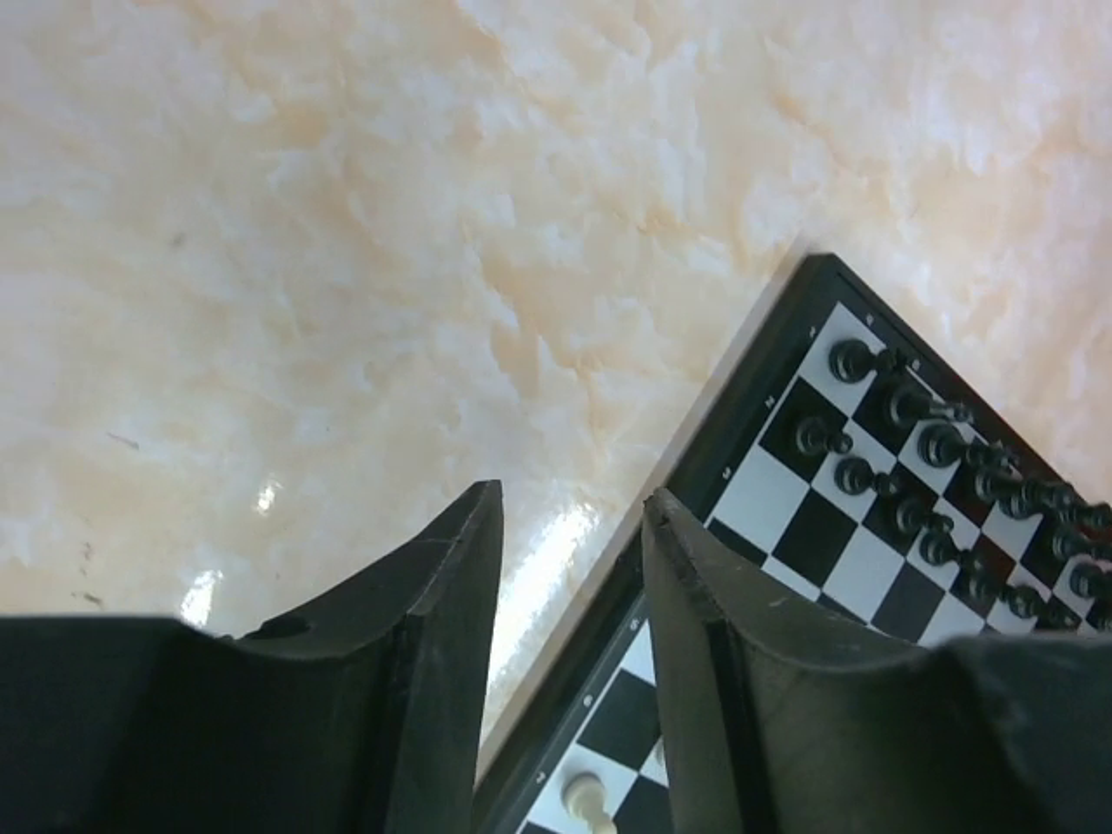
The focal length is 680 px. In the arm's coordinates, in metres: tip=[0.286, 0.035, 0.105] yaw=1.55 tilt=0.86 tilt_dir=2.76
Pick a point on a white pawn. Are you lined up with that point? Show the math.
White pawn: at (584, 794)
Spot straight below the gripper: (472, 455)
Offset right in the picture ≈ 0.036 m
Offset up in the picture ≈ -0.125 m
Picture right, in the arm's axes = (cos(yaw), sin(yaw)) = (cos(1.55), sin(1.55)) = (0.021, 1.000)
Picture up, in the arm's axes = (-sin(yaw), cos(yaw)) = (-1.000, 0.021)
Move = offset right · picture right + offset up · picture up = 0.036 · (0.021, 1.000) + (-0.125) · (-1.000, 0.021) = (0.126, 0.033) m
Target = tip + move = (0.286, 0.035) + (0.126, 0.033) = (0.412, 0.068) m
Distance to move = √(0.126² + 0.033²) = 0.130 m
Lined up (within 0.02 m)? 0.130 ≥ 0.02, so no
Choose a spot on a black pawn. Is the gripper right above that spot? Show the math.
Black pawn: at (817, 438)
Spot straight below the gripper: (472, 455)
Offset right in the picture ≈ 0.127 m
Offset up in the picture ≈ 0.002 m
Picture right, in the arm's axes = (cos(yaw), sin(yaw)) = (cos(1.55), sin(1.55)) = (0.021, 1.000)
Picture up, in the arm's axes = (-sin(yaw), cos(yaw)) = (-1.000, 0.021)
Move = offset right · picture right + offset up · picture up = 0.127 · (0.021, 1.000) + 0.002 · (-1.000, 0.021) = (0.001, 0.127) m
Target = tip + move = (0.286, 0.035) + (0.001, 0.127) = (0.287, 0.162) m
Distance to move = √(0.001² + 0.127²) = 0.127 m
Lined up (within 0.02 m)? 0.127 ≥ 0.02, so no
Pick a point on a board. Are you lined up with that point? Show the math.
Board: at (770, 499)
Spot straight below the gripper: (472, 455)
Offset right in the picture ≈ 0.111 m
Offset up in the picture ≈ -0.022 m
Picture right, in the arm's axes = (cos(yaw), sin(yaw)) = (cos(1.55), sin(1.55)) = (0.021, 1.000)
Picture up, in the arm's axes = (-sin(yaw), cos(yaw)) = (-1.000, 0.021)
Move = offset right · picture right + offset up · picture up = 0.111 · (0.021, 1.000) + (-0.022) · (-1.000, 0.021) = (0.024, 0.111) m
Target = tip + move = (0.286, 0.035) + (0.024, 0.111) = (0.310, 0.146) m
Distance to move = √(0.024² + 0.111²) = 0.114 m
Lined up (within 0.02 m)? 0.114 ≥ 0.02, so no
